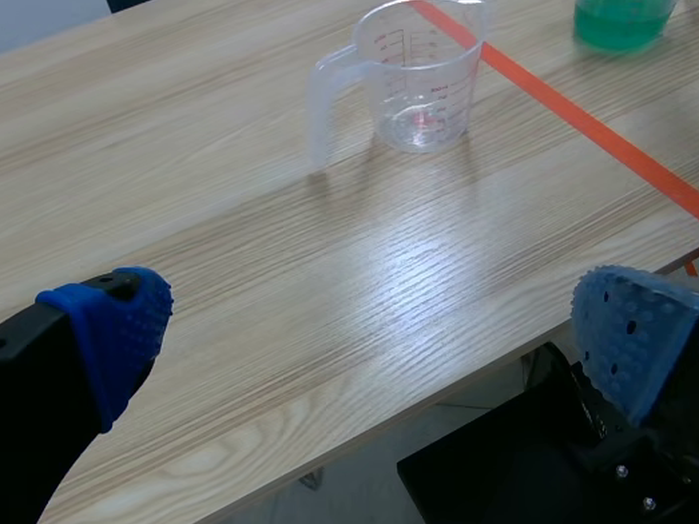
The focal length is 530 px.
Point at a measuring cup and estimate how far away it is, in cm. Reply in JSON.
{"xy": [413, 52], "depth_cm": 41.0}
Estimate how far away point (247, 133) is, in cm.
45.4
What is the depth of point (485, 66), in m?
0.466
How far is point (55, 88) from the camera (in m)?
0.538
